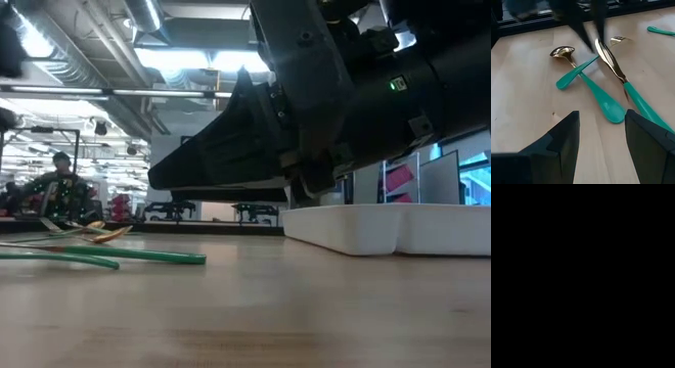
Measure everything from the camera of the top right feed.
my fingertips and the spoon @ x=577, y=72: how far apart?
roughly 14.2cm
